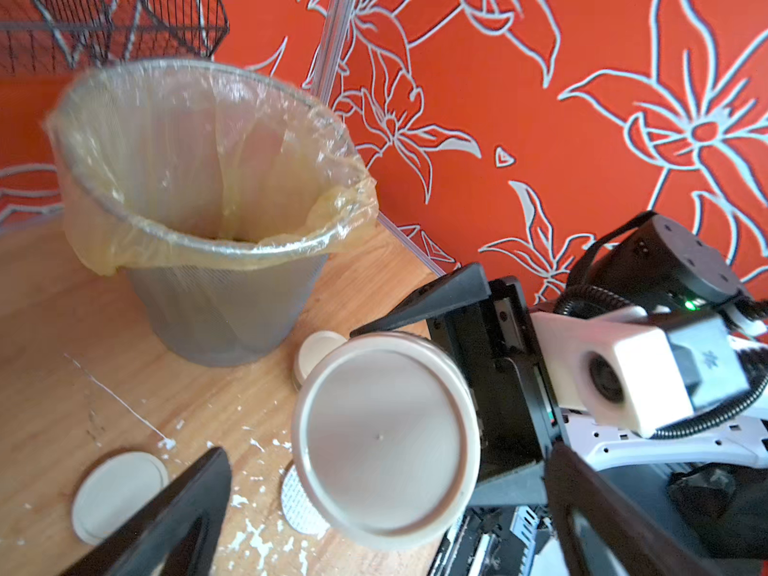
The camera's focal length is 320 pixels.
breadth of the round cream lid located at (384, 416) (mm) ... 73
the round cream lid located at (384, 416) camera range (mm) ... 129
